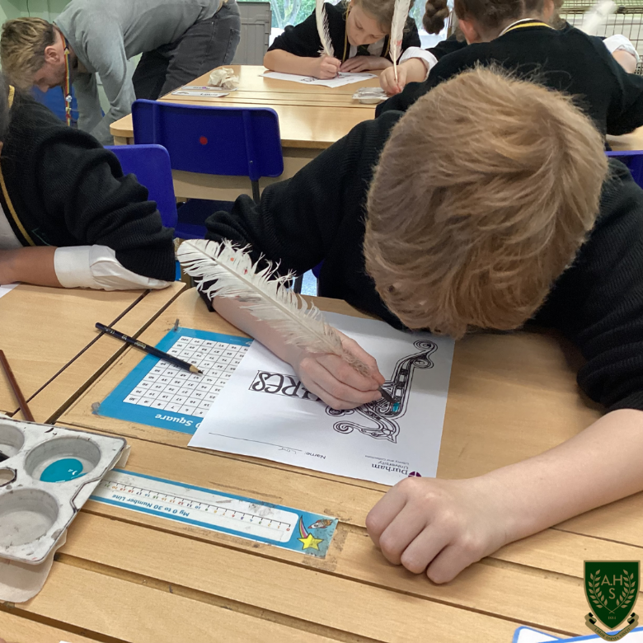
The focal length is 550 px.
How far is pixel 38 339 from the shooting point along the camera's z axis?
3.08ft

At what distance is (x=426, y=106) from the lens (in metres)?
0.67

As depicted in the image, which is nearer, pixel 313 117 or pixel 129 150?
pixel 129 150

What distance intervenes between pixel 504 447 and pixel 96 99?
3724mm

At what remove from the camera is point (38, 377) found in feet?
2.77

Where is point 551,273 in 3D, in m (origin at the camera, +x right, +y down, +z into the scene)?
(0.27, -0.06, 0.65)

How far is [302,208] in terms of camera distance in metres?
1.08

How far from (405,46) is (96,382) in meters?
2.98

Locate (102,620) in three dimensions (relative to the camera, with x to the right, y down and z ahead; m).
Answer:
(-0.21, 0.28, 0.52)

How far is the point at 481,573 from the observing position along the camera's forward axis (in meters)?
0.58

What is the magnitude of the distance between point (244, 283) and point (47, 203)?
580 millimetres

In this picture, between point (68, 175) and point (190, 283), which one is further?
point (190, 283)

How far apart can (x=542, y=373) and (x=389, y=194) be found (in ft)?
1.38

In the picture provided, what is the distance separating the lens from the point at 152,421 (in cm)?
77

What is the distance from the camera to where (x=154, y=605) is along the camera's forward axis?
535mm

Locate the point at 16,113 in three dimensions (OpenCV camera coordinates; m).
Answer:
(-0.62, -0.42, 1.12)

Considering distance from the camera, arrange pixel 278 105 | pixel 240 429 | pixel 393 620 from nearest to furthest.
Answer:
pixel 393 620, pixel 240 429, pixel 278 105

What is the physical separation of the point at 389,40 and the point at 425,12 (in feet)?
1.32

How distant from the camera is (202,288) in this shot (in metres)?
1.03

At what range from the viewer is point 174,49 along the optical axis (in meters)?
3.50

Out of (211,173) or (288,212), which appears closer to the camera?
(288,212)

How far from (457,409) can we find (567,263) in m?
0.26

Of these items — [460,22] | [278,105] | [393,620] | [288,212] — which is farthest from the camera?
[278,105]
